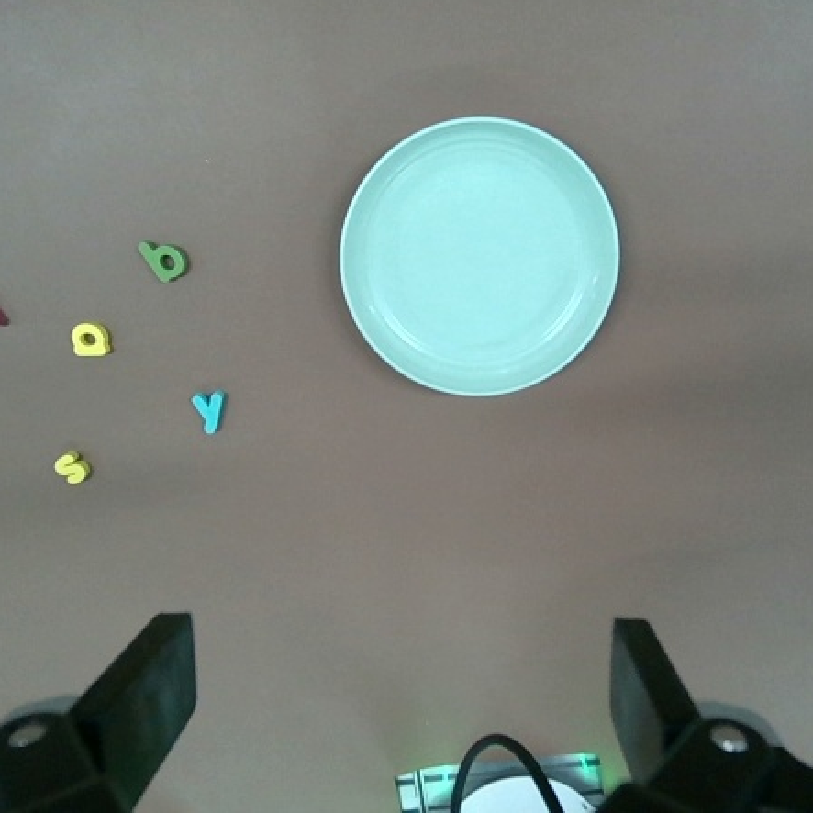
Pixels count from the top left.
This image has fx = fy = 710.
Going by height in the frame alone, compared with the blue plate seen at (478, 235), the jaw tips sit lower.
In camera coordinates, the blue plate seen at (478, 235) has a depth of 0.520 metres.
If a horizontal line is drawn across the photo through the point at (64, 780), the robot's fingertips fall above it.
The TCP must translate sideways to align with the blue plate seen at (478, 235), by 0.030 metres to the right.
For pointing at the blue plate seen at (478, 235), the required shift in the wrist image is up.
